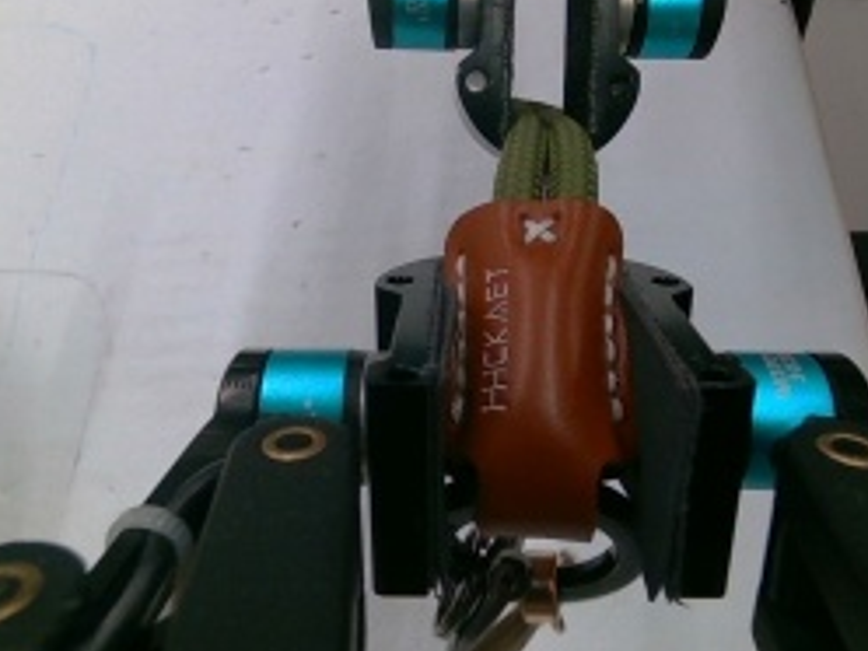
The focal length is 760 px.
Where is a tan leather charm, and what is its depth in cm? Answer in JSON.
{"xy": [540, 432], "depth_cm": 8.4}
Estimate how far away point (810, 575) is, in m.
0.064
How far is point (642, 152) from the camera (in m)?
0.293
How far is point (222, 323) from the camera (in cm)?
27.2
